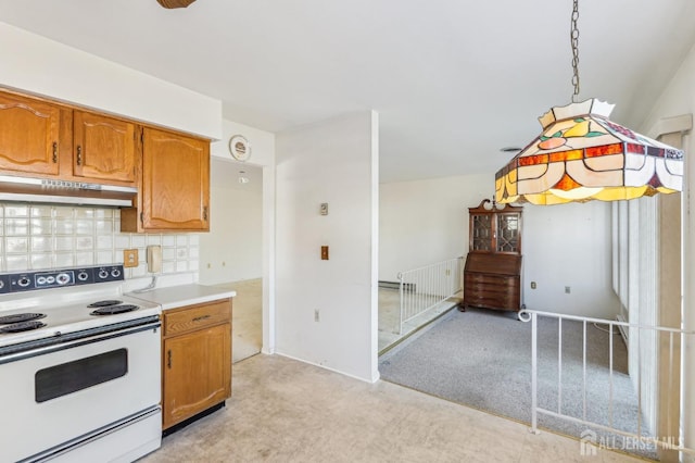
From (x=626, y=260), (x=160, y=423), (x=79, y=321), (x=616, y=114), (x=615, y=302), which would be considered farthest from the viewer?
(x=615, y=302)

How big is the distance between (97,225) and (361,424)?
2.34 meters

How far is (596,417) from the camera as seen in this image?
246 cm

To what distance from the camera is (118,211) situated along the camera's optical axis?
7.96ft

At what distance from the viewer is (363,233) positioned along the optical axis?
9.71ft

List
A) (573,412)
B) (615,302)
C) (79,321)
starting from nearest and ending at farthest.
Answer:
(79,321), (573,412), (615,302)

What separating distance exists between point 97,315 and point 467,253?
545cm

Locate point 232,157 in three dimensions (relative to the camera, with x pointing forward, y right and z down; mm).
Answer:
(3178, -1119, -727)

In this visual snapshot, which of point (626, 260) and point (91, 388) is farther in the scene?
point (626, 260)

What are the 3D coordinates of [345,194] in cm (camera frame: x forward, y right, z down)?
(306, -2, -35)

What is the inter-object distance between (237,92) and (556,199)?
2.30m

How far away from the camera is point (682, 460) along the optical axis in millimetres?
1855

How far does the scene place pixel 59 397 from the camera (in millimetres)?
1660

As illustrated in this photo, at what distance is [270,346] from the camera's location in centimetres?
357

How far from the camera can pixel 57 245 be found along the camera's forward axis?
2.11 metres

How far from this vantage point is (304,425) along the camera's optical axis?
2291 millimetres

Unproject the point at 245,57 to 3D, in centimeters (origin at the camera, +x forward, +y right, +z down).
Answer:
(202, -63, -108)

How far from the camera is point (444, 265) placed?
20.9 ft

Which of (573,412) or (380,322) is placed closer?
(573,412)

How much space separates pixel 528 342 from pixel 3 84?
5069 mm

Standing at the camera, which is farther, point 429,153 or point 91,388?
point 429,153

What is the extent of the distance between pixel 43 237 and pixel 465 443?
2998mm

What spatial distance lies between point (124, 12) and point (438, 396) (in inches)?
129
